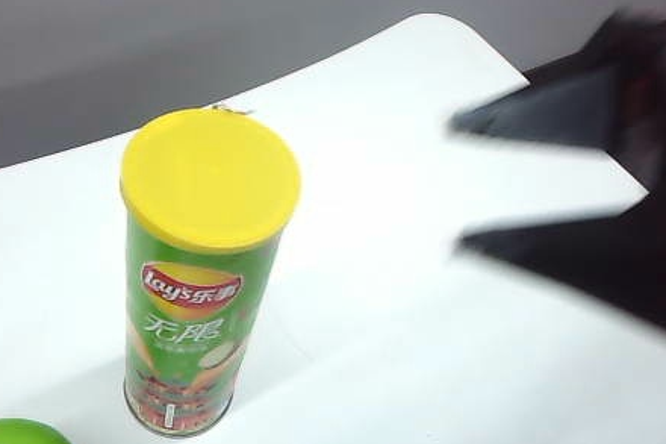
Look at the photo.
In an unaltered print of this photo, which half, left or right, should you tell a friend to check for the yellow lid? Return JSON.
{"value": "left"}

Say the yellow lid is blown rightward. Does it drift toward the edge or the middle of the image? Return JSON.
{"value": "the middle"}

